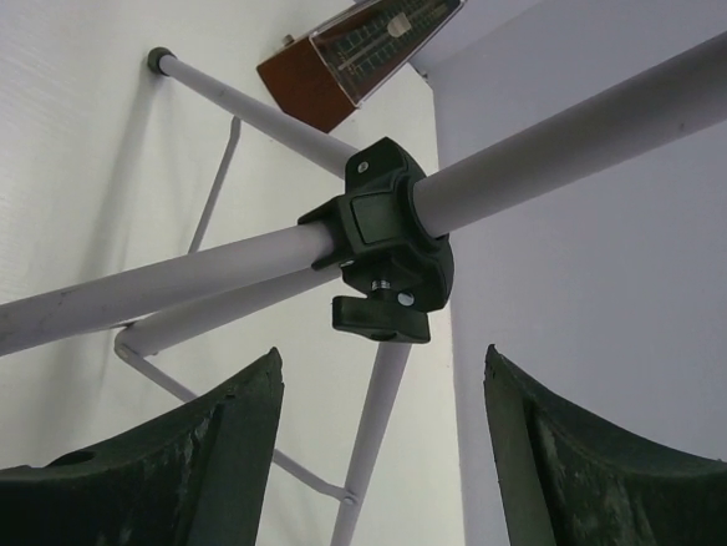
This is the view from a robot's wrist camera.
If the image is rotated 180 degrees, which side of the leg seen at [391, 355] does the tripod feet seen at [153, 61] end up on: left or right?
Right.

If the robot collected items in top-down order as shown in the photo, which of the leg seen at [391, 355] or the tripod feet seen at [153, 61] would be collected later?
The leg.

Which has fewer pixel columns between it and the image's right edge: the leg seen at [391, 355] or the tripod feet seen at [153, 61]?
The leg.

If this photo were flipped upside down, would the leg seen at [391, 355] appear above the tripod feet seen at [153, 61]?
Yes.

